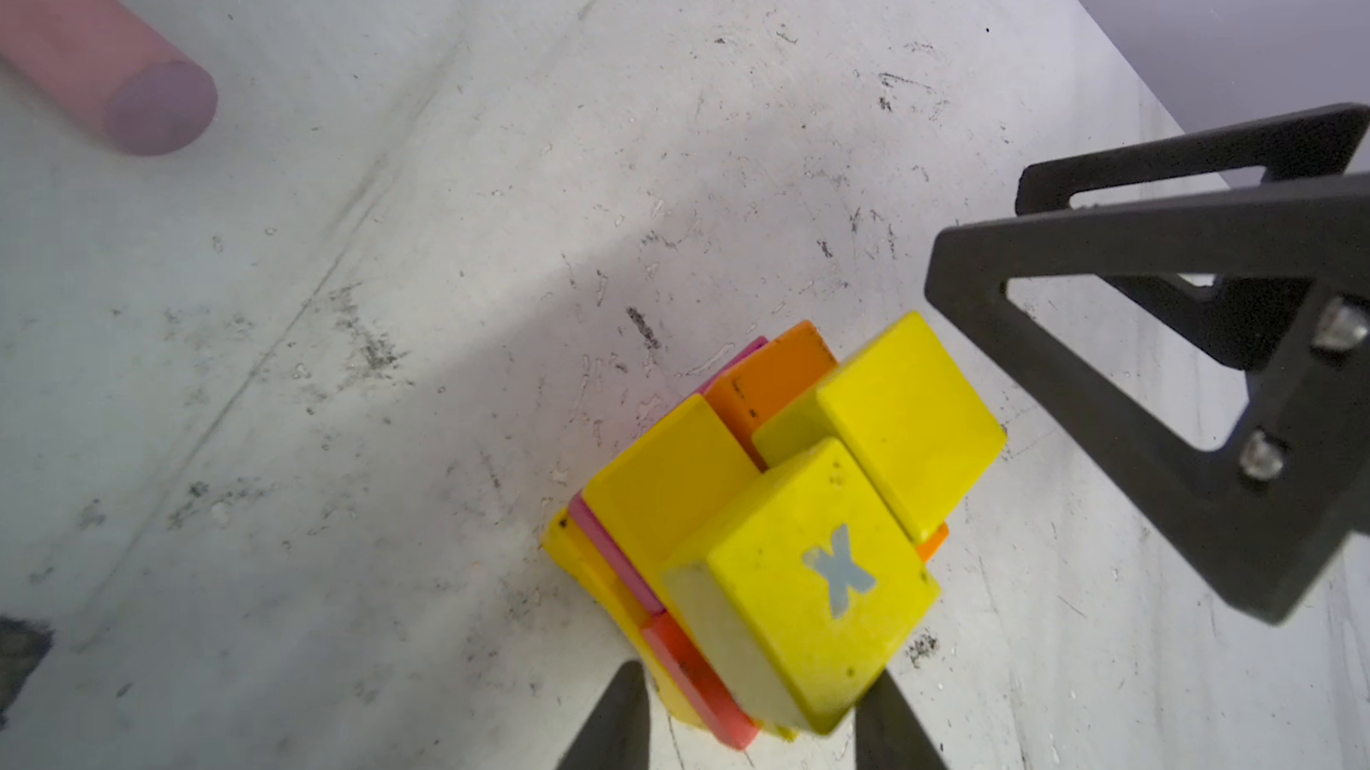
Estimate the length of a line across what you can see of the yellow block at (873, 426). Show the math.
Actual size ≈ 3.0 cm
Edge pixels: (830, 372), (946, 517)
Apparent size = sqrt((946 - 830)^2 + (517 - 372)^2) = 186 px
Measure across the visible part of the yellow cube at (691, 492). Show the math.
Actual size ≈ 3.0 cm
Edge pixels: (622, 551), (743, 449)
Apparent size = sqrt((743 - 622)^2 + (551 - 449)^2) = 158 px
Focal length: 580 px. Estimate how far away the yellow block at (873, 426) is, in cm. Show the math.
Depth = focal length * actual size / apparent size = 580 * 3.0 / 186 = 9.4 cm
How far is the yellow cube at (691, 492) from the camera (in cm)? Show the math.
Depth = focal length * actual size / apparent size = 580 * 3.0 / 158 = 11.0 cm
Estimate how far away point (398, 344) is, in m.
0.155
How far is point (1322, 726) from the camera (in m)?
0.254
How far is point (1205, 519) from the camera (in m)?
0.096
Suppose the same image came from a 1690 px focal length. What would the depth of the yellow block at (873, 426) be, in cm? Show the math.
Depth = focal length * actual size / apparent size = 1690 * 3.0 / 186 = 27.3 cm
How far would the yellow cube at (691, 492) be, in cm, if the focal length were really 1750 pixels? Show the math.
Depth = focal length * actual size / apparent size = 1750 * 3.0 / 158 = 33.2 cm
